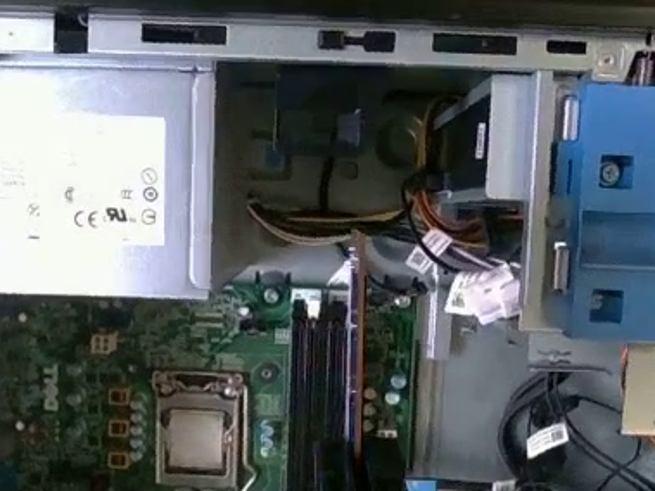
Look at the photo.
Is the processor socket narrow enough to fit between the fingers when they open to 0.09 metres?
[A] Yes
[B] No
A

which way should the circuit board at (142, 408) move sideways to be horizontally centered in the image? select one please.
[A] right
[B] left
A

